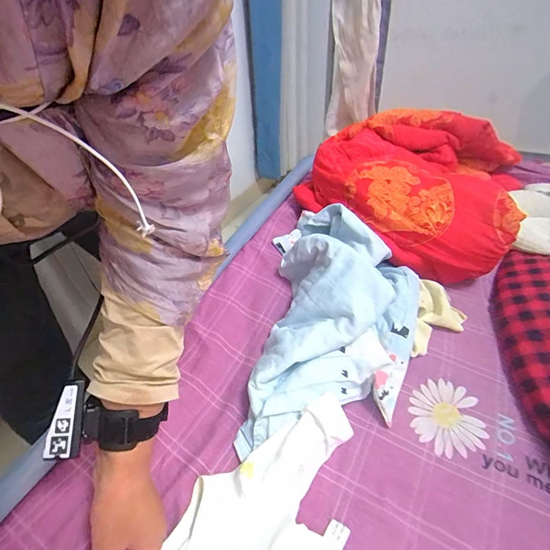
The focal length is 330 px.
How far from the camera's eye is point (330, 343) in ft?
1.51

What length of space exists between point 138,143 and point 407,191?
1.728 ft

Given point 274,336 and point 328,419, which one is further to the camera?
point 274,336

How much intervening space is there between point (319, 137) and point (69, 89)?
1.83 meters

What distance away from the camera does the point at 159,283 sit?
0.959 ft

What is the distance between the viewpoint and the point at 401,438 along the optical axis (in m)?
0.43

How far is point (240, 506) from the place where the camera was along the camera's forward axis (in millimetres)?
369

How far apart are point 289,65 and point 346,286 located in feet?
5.91

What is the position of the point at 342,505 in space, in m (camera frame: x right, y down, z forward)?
(0.078, 0.266, 0.377)

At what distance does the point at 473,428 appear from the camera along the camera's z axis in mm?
433

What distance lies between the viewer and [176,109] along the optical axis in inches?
8.50

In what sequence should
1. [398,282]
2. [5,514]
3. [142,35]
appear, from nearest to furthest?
[142,35] < [5,514] < [398,282]

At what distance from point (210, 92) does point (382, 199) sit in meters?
0.47

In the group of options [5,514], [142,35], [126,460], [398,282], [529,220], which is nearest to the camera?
[142,35]

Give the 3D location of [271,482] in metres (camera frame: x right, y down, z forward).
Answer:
(-0.004, 0.244, 0.385)

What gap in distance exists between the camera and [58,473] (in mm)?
391

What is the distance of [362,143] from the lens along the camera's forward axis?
780mm

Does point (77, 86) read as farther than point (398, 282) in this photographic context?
No

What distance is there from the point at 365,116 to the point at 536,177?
490 mm

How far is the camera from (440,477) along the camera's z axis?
0.40m

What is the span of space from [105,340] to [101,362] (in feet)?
0.07

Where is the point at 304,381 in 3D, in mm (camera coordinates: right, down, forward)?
(40, 145, 444)

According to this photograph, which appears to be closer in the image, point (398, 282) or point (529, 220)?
point (398, 282)
